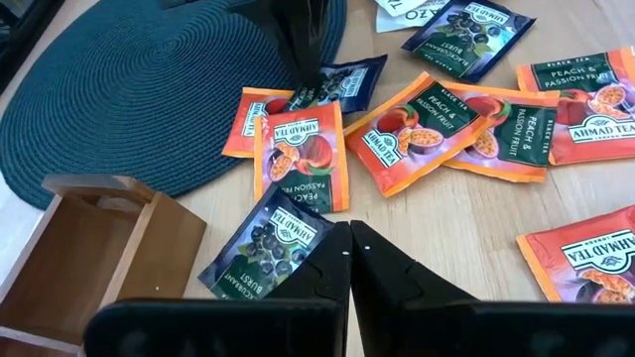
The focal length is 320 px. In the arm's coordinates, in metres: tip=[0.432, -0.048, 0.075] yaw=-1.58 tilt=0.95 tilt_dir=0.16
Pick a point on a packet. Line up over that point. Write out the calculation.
Packet: at (593, 78)
Where the gripper would land: (372, 294)
Gap right in the picture ~ 0.148 m
Gap up in the picture ~ 0.116 m
Picture right, in the arm's axes = (cos(yaw), sin(yaw)) = (cos(-1.58), sin(-1.58)) = (-0.009, -1.000)
Picture up, in the arm's axes = (-sin(yaw), cos(yaw)) = (1.000, -0.009)
Move = gap right * picture right + gap up * picture up = 0.148 * (-0.009, -1.000) + 0.116 * (1.000, -0.009) = (0.115, -0.149) m
Goal = tip + move = (0.432, -0.048) + (0.115, -0.149) = (0.547, -0.197) m
Distance to move = sqrt(0.115**2 + (-0.149)**2) = 0.188 m
Lined up before moving (within 0.02 m)? 0.188 >= 0.02, so no
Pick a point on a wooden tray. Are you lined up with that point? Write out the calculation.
Wooden tray: at (111, 252)
Where the gripper would land: (372, 294)
Gap right in the picture ~ -0.173 m
Gap up in the picture ~ 0.034 m
Picture right, in the arm's axes = (cos(yaw), sin(yaw)) = (cos(-1.58), sin(-1.58)) = (-0.009, -1.000)
Picture up, in the arm's axes = (-sin(yaw), cos(yaw)) = (1.000, -0.009)
Move = gap right * picture right + gap up * picture up = -0.173 * (-0.009, -1.000) + 0.034 * (1.000, -0.009) = (0.036, 0.173) m
Goal = tip + move = (0.432, -0.048) + (0.036, 0.173) = (0.468, 0.125) m
Distance to move = sqrt(0.036**2 + 0.173**2) = 0.177 m
Lined up (within 0.02 m)? 0.177 >= 0.02, so no
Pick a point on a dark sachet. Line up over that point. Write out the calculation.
Dark sachet: at (283, 229)
Where the gripper would land: (372, 294)
Gap right in the picture ~ -0.050 m
Gap up in the picture ~ 0.041 m
Picture right, in the arm's axes = (cos(yaw), sin(yaw)) = (cos(-1.58), sin(-1.58)) = (-0.009, -1.000)
Picture up, in the arm's axes = (-sin(yaw), cos(yaw)) = (1.000, -0.009)
Move = gap right * picture right + gap up * picture up = -0.050 * (-0.009, -1.000) + 0.041 * (1.000, -0.009) = (0.041, 0.050) m
Goal = tip + move = (0.432, -0.048) + (0.041, 0.050) = (0.473, 0.002) m
Distance to move = sqrt(0.041**2 + 0.050**2) = 0.065 m
Lined up before moving (within 0.02 m)? 0.065 >= 0.02, so no
